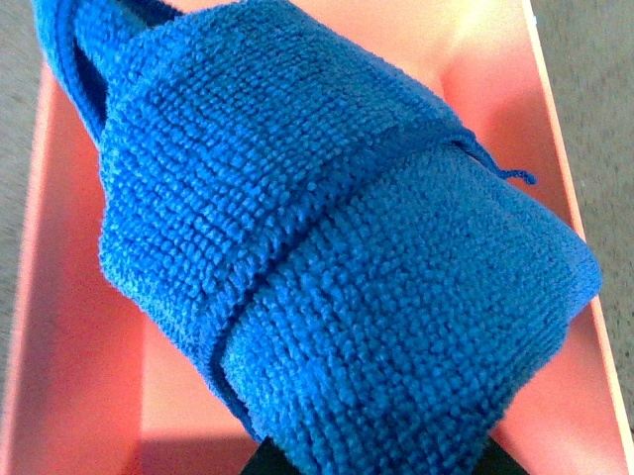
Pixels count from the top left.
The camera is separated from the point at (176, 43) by 7.3 cm.
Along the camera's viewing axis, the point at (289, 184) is 6.4 cm out.
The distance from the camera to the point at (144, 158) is 7.1 cm.
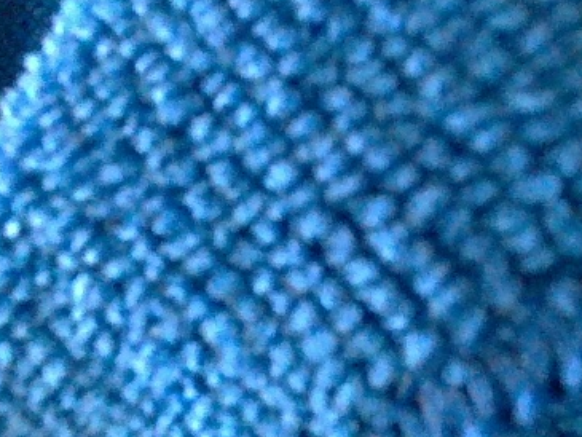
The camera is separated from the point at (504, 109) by 5.8 cm.
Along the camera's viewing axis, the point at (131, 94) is 6.7 cm out.
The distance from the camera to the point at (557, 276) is 5.7 cm.
